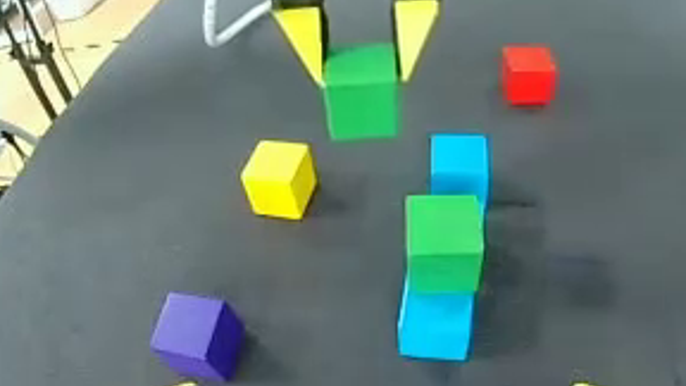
1. If the only one of the red cube @ 527,72 and the green cube @ 444,222 left unmoved is the one nearest the lens, is the red cube @ 527,72 left unmoved?
1) no
2) yes
1)
2. Suppose something hits the blue cube @ 460,156 on the side next to the purple cube @ 201,334. Does the blue cube @ 460,156 move right or left in the image?
1) right
2) left
1)
3. If the arm adds an item to the right end of the row formed by the yellow cube @ 279,179 and the green cube @ 444,222, which one does it go next to, the green cube @ 444,222 or the yellow cube @ 279,179?
1) the green cube
2) the yellow cube
1)
4. If a wiper moved rightward across the whole photo, which would it pass later, the purple cube @ 201,334 or the blue cube @ 460,156?
1) the blue cube
2) the purple cube
1)
5. With a gradient filter shading the lower part of the frame, which of the green cube @ 444,222 or the red cube @ 527,72 receives heavier shading?
1) the red cube
2) the green cube
2)
